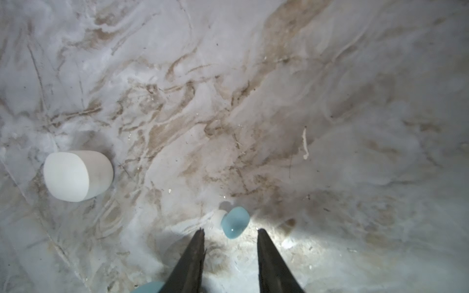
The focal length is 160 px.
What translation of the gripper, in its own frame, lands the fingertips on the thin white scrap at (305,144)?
right by 4.7 centimetres, up by 4.1 centimetres, forward by 3.2 centimetres
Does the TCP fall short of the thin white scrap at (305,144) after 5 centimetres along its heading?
nope
